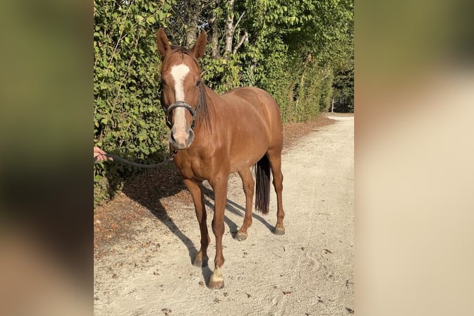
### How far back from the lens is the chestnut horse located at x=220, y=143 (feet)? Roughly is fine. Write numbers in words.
nine feet

